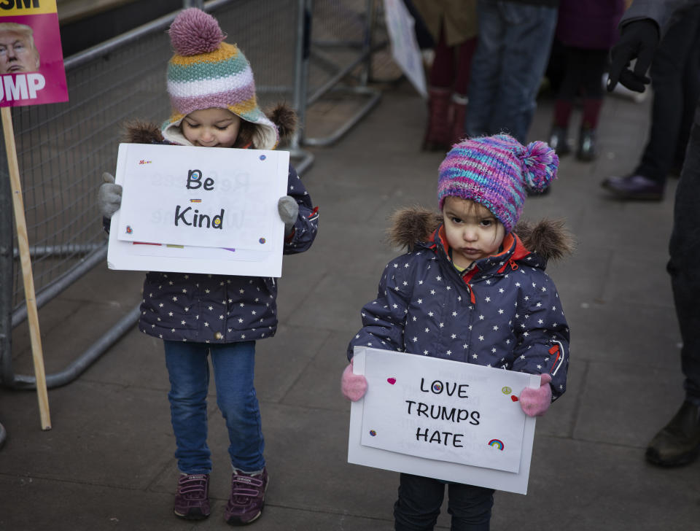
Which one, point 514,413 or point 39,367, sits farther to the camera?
point 39,367

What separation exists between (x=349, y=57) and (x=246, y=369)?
21.0ft

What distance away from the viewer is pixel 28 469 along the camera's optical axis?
3.21 metres

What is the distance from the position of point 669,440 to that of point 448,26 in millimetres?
4030

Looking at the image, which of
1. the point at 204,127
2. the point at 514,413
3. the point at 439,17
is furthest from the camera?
the point at 439,17

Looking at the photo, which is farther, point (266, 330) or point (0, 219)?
point (0, 219)

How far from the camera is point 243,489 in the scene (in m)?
2.96

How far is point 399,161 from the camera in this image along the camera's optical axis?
7004 mm

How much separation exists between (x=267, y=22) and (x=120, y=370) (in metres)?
3.19

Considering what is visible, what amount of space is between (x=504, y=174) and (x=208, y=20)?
3.36 ft

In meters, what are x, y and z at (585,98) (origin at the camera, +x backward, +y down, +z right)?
(-6.92, -1.30, 1.84)

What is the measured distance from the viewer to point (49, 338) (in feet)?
13.8

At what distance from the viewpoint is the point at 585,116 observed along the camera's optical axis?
6.96 m

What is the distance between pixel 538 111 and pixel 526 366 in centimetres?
638

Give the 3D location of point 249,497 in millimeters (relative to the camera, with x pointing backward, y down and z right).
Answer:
(-2961, 771, -334)

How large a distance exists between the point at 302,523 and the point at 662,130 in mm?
4160

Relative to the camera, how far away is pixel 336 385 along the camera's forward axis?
3.87 metres

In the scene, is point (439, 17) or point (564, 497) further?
point (439, 17)

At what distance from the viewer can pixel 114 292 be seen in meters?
4.71

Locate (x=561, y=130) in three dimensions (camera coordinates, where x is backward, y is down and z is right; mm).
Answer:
(-7016, -1061, 1665)

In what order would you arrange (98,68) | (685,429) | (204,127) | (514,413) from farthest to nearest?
(98,68), (685,429), (204,127), (514,413)

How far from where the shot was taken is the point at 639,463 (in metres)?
3.37

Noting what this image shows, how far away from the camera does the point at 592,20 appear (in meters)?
6.52
